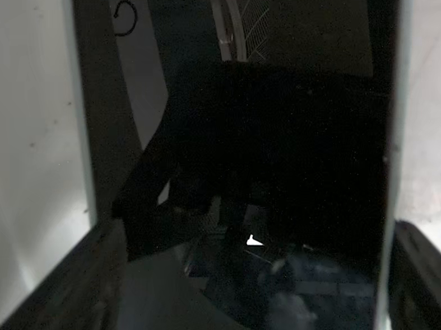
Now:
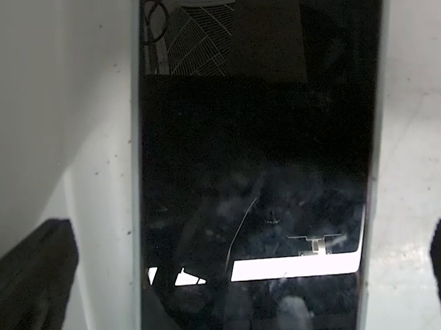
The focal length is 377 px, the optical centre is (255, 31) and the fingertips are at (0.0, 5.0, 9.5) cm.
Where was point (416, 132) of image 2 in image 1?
[439, 64]
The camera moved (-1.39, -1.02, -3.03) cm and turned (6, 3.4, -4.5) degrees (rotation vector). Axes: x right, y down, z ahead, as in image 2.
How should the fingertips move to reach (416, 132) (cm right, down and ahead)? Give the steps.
Same point in image 1: (439, 64)
Lens distortion: small, but non-square pixels can throw off triangulation
Depth by eye ≈ 11.7 cm
Right of the camera ≈ 5.0 cm
Down from the camera ≈ 2.9 cm
From the fingertips = (right, down, depth) - fingertips = (5.0, 2.9, 11.7) - (0.0, 5.0, 9.5) = (5.0, -2.1, 2.2) cm
If I closed now, would that point be between the fingertips? no
